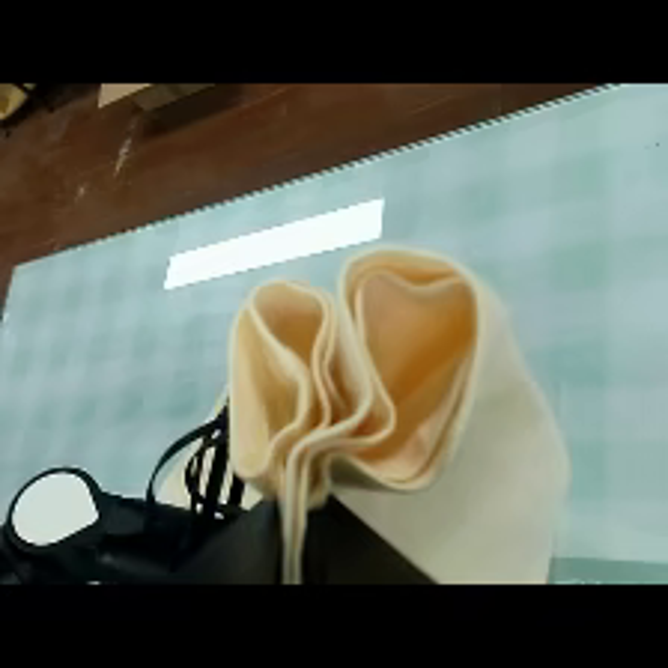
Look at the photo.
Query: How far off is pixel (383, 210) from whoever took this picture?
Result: About 0.637 m.
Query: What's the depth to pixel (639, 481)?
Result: About 0.445 m.
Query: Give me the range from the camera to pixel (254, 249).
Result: About 0.721 m.
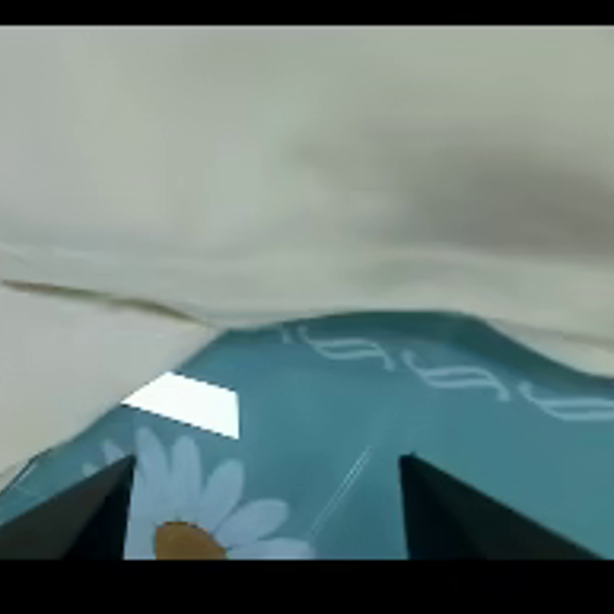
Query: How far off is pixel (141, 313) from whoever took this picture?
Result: About 0.274 m.
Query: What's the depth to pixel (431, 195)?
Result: About 0.213 m.
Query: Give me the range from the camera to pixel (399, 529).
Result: About 0.263 m.
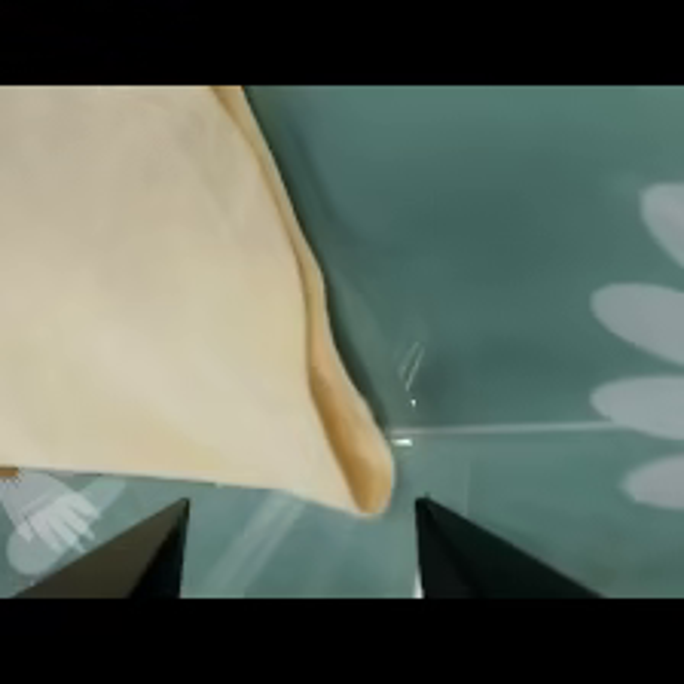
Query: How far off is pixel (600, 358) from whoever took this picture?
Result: About 0.153 m.
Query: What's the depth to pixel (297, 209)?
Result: About 0.169 m.
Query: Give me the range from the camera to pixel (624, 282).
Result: About 0.140 m.
